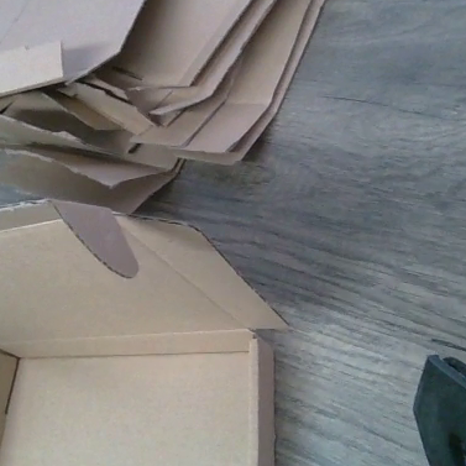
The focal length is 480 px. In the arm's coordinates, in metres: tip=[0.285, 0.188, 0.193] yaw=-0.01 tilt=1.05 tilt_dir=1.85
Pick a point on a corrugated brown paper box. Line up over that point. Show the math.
Corrugated brown paper box: at (127, 368)
Spot straight below the gripper: (361, 454)
Gap right in the picture ~ -0.139 m
Gap up in the picture ~ 0.054 m
Picture right, in the arm's axes = (cos(yaw), sin(yaw)) = (cos(-0.01), sin(-0.01)) = (1.000, -0.010)
Picture up, in the arm's axes = (-sin(yaw), cos(yaw)) = (0.010, 1.000)
Move = gap right * picture right + gap up * picture up = -0.139 * (1.000, -0.010) + 0.054 * (0.010, 1.000) = (-0.138, 0.055) m
Target = tip + move = (0.285, 0.188) + (-0.138, 0.055) = (0.147, 0.243) m
Length of the move = sqrt((-0.138)**2 + 0.055**2) = 0.149 m
Lined up before the move (within 0.02 m)? 0.149 >= 0.02, so no
